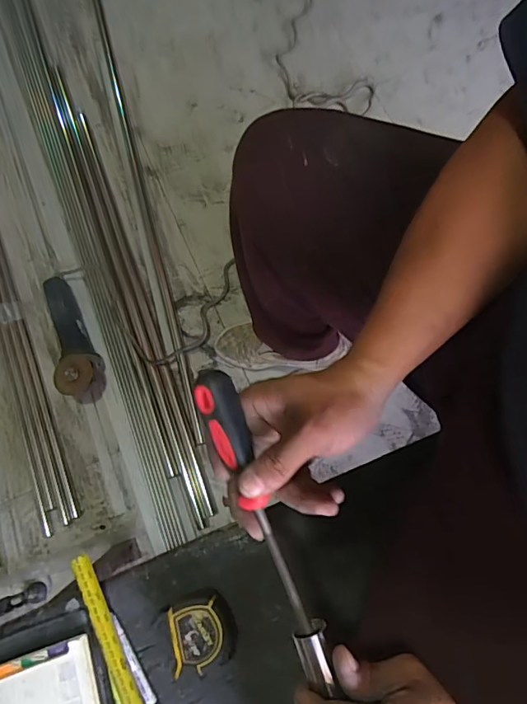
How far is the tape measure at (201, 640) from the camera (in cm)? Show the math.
Edges: (201, 590), (201, 676)
Actual span ≈ 9.4 cm
Span in the image = 676 − 590 = 86 px
Focal length ≈ 470 px
Depth = focal length × actual span ÷ span in the image = 470 × 9.4 ÷ 86 = 51.4 cm
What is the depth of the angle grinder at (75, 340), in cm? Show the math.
Edges: (66, 281), (81, 403)
Actual span ≈ 26.5 cm
Span in the image = √((81 − 66)² + (403 − 281)²) = 123 px
Depth = focal length × actual span ÷ span in the image = 470 × 26.5 ÷ 123 = 101.3 cm
